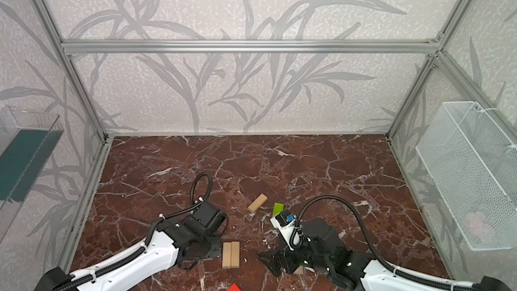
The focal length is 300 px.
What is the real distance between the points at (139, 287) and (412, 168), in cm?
105.5
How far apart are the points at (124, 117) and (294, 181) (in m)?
0.714
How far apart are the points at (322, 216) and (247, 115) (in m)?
0.489
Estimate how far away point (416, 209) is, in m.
1.028
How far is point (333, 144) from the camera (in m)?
1.215
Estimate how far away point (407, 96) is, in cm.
112.9
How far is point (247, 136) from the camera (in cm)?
123.9
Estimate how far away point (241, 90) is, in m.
1.130
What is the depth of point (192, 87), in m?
1.118
